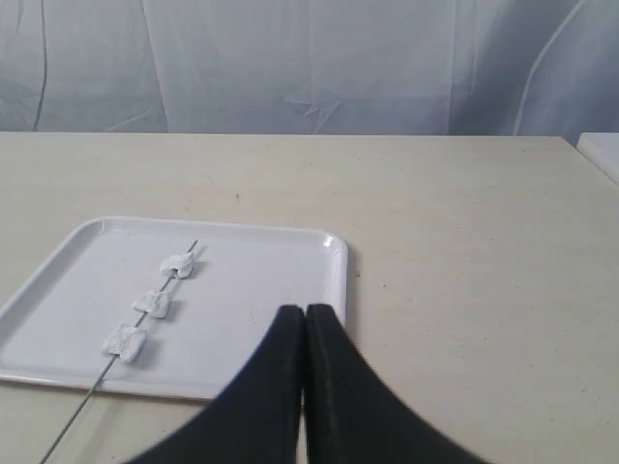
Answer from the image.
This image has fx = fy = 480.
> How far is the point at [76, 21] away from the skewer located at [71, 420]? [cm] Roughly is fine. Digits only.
64
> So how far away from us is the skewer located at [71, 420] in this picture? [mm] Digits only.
299
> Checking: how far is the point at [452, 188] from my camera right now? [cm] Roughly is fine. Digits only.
57
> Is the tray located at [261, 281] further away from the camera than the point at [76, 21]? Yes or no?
No.
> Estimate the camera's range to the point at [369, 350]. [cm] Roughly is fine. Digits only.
35
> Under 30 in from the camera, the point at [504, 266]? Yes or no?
Yes.
